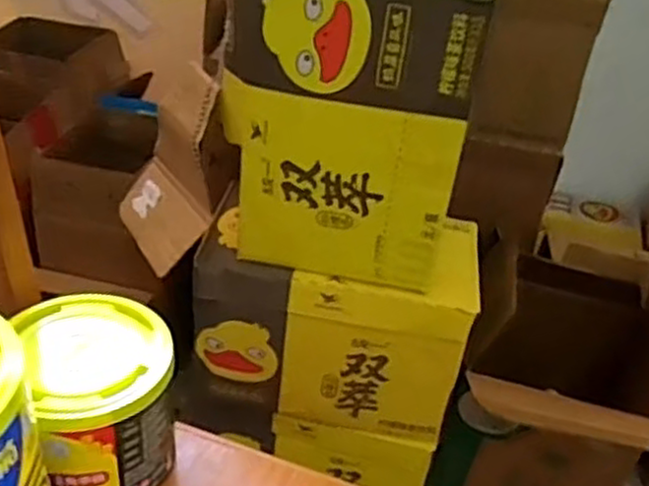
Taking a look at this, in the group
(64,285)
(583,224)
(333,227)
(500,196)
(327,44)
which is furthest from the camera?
(583,224)

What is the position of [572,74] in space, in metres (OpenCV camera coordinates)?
(0.345, -0.234, 1.058)

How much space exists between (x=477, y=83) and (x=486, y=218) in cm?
22.1

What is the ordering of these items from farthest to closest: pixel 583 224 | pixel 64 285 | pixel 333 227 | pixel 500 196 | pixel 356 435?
pixel 583 224 → pixel 500 196 → pixel 64 285 → pixel 356 435 → pixel 333 227

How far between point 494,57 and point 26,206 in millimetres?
721

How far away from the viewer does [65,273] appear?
109.1 cm

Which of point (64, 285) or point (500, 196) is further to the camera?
point (500, 196)

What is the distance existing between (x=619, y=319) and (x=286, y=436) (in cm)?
46.1

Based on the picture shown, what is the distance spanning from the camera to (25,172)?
1.090 metres

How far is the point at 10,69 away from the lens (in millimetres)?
1189

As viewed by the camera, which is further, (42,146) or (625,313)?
(42,146)

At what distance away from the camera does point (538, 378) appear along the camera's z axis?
107.5cm

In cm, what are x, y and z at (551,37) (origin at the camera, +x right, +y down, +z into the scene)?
(31.5, -28.4, 105.7)

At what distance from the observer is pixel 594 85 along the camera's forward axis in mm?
1808

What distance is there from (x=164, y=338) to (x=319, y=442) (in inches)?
17.28

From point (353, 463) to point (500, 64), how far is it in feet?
2.028

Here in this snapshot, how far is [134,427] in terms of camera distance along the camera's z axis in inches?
20.83

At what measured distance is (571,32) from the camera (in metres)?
1.035

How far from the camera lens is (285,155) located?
742mm

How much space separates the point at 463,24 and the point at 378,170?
160 millimetres

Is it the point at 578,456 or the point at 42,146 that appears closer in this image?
the point at 578,456

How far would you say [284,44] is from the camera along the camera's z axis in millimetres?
684

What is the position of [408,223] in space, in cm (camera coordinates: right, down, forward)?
(8.6, -1.9, 76.8)
